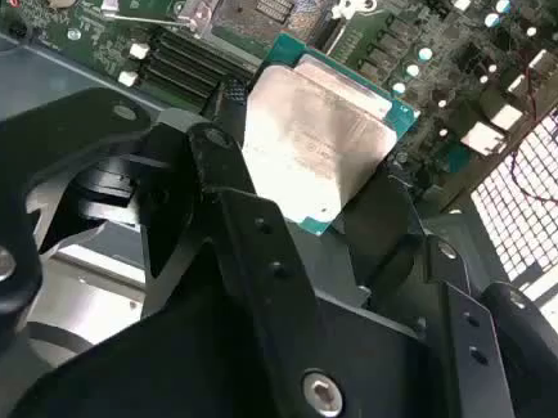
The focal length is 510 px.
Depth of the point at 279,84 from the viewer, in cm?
13.4 centimetres
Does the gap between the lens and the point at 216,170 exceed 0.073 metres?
yes
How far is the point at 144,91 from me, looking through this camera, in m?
0.323 metres
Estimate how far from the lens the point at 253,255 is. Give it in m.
0.079 metres
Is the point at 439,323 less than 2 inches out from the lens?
no
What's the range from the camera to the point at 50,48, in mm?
308 millimetres
